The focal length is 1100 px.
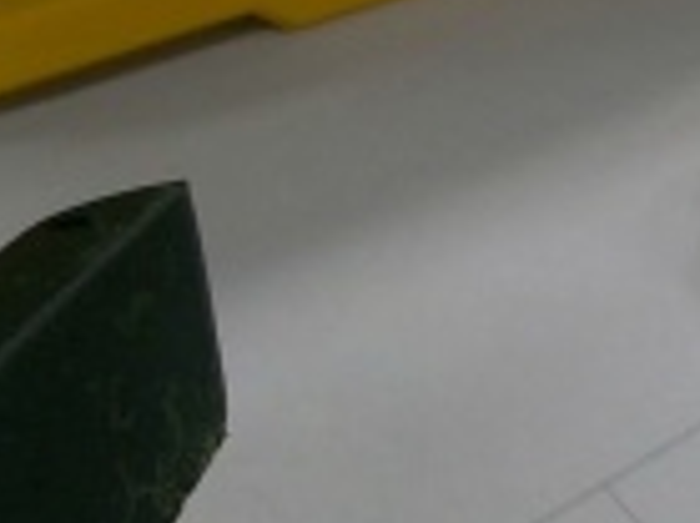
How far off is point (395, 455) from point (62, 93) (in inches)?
4.90

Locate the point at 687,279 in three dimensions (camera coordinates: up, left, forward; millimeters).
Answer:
(-3, -62, 195)

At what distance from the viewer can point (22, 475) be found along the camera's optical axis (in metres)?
0.08

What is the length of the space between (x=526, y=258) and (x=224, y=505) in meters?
0.07

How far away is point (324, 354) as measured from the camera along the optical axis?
195 mm

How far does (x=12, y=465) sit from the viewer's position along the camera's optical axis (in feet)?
0.25

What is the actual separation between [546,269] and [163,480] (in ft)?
0.40

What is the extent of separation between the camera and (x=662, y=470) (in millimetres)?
167

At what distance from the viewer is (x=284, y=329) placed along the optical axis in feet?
0.66

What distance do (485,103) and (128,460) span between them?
0.17 m

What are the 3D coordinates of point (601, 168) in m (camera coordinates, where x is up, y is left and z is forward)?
(0.019, -0.051, 0.221)

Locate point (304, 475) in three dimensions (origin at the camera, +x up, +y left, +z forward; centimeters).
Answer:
(-3.4, 0.6, 17.7)

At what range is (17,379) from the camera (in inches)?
3.00

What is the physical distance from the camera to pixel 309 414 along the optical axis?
18.6cm

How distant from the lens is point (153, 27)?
0.827 ft

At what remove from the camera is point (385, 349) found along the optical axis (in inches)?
7.64
